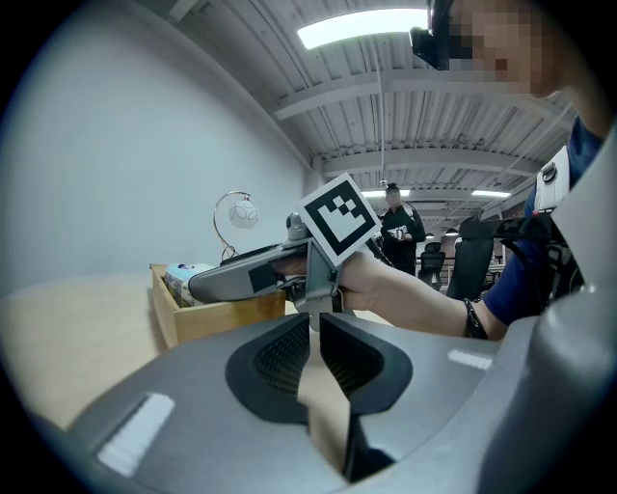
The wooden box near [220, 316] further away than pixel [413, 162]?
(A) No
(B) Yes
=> (A) No
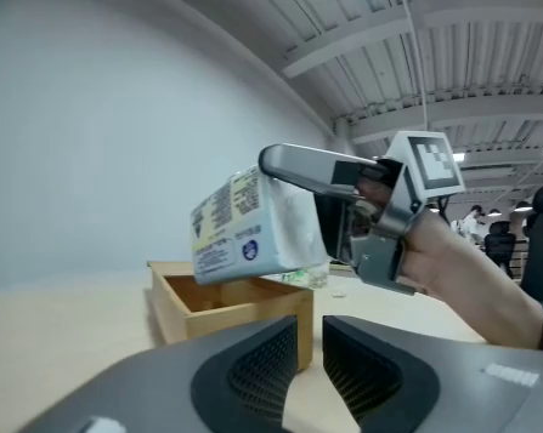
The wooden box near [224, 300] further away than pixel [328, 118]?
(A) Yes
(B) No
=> (B) No
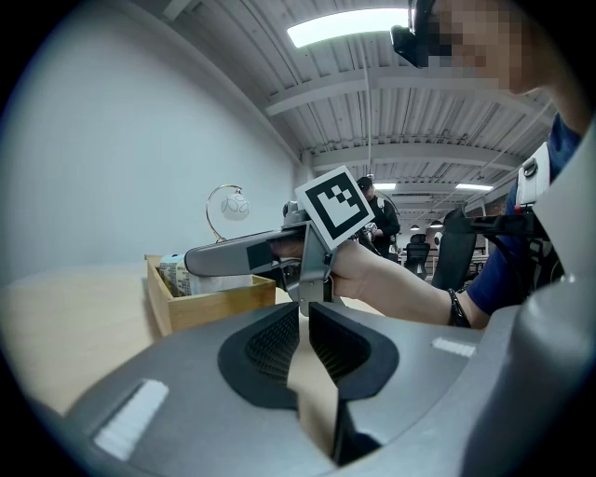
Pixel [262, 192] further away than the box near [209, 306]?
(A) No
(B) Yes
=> (B) Yes
